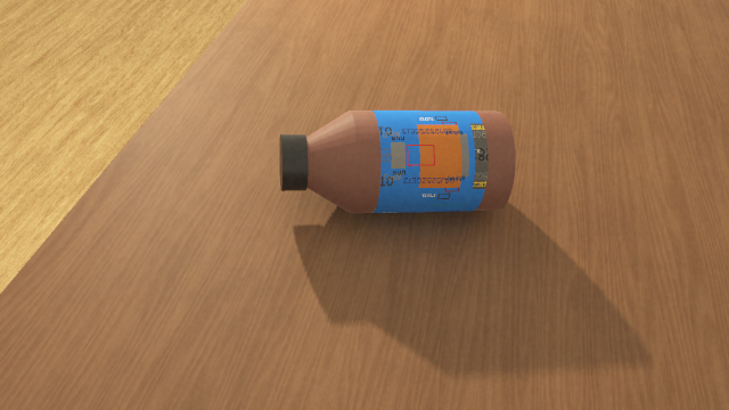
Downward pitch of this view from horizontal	41°
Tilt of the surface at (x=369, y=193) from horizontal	87°
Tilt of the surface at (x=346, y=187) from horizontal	84°
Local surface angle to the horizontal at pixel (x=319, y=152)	44°
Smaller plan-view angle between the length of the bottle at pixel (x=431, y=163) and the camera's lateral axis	8°
